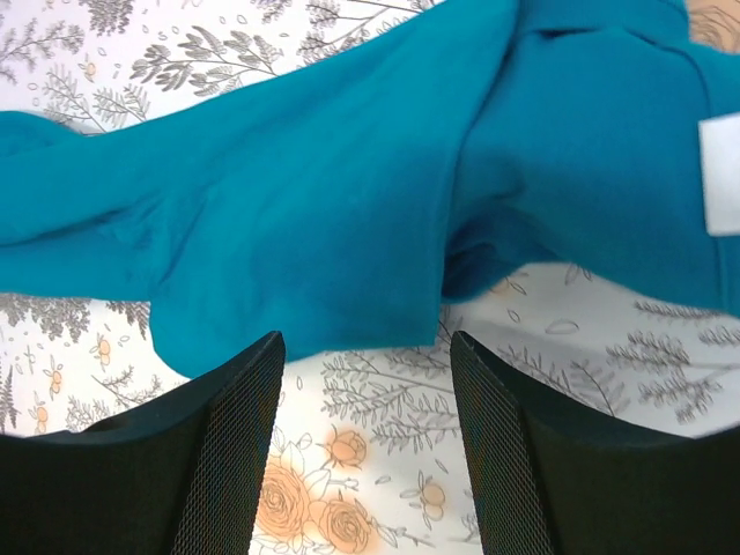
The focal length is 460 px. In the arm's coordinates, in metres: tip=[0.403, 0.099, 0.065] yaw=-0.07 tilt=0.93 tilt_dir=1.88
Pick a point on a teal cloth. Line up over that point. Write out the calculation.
Teal cloth: at (186, 230)
Going straight down, the gripper lands at: (399, 330)
Error right in the image: about -0.112 m
Error up in the image: about 0.042 m
Image right, in the arm's axes = (cos(yaw), sin(yaw)) = (cos(-0.07), sin(-0.07)) = (0.998, -0.070)
Image up, in the arm's axes = (-sin(yaw), cos(yaw)) = (0.070, 0.998)
Move = error right * image right + error up * image up = -0.112 * (0.998, -0.070) + 0.042 * (0.070, 0.998) = (-0.109, 0.050) m
New position = tip + move = (0.403, 0.099) + (-0.109, 0.050) = (0.294, 0.149) m
Distance to move = sqrt((-0.109)^2 + 0.050^2) = 0.120 m
Lined up to begin with (within 0.02 m)? 0.120 >= 0.02, so no
